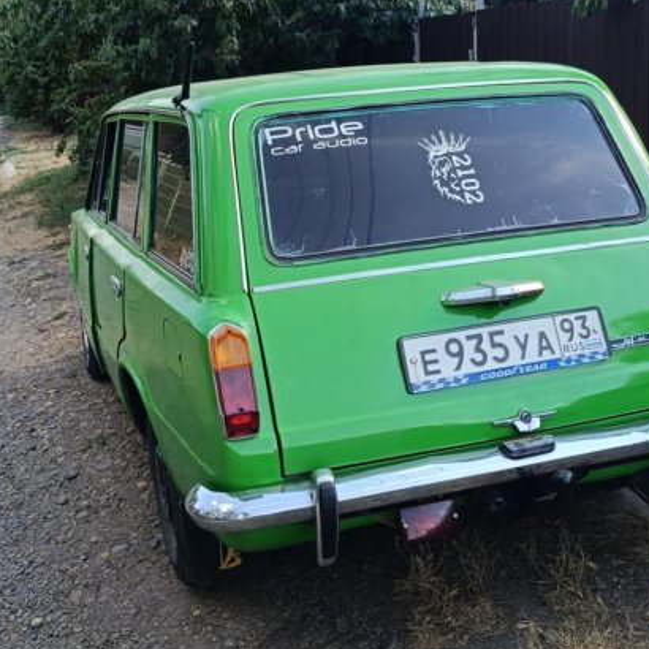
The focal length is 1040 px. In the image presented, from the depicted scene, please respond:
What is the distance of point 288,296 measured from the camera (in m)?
3.06

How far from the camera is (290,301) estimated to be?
305 cm

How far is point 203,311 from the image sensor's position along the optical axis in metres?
3.04

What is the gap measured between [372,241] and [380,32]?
654 centimetres

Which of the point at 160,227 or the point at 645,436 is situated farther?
the point at 160,227

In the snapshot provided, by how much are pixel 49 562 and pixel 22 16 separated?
690 cm

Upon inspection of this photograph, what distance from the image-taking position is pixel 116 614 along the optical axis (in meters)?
3.75

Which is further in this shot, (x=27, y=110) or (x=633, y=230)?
(x=27, y=110)

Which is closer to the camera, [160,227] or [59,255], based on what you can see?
[160,227]

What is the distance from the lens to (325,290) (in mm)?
3079

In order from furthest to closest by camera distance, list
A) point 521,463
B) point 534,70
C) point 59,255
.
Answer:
point 59,255 → point 534,70 → point 521,463

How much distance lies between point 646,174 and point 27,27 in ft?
26.1

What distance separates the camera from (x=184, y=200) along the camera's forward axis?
11.3 ft

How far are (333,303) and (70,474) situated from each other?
97.6 inches

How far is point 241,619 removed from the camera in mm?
3610

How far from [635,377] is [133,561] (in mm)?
2093

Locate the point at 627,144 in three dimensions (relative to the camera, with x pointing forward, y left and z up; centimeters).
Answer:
(353, -105, 62)

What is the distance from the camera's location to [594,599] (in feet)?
11.2

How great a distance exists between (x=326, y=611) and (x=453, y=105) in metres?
1.76

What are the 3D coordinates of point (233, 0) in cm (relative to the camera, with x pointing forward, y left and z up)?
(878, 77, 274)

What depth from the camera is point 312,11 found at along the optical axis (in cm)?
939

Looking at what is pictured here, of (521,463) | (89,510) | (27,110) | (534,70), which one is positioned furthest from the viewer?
(27,110)

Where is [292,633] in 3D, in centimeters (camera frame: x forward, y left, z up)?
(349, 10, -102)
